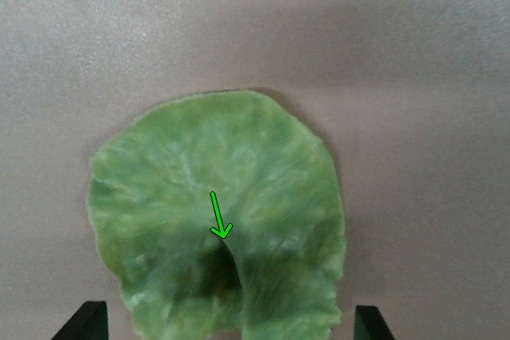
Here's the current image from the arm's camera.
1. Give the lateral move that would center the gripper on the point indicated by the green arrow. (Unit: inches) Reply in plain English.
To line the gripper up with the point indicated by the green arrow, it needs to move 0.2 inches left.
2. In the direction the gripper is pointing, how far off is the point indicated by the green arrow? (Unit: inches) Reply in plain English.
To be level with the point indicated by the green arrow, the gripper must still advance 1.0 inches.
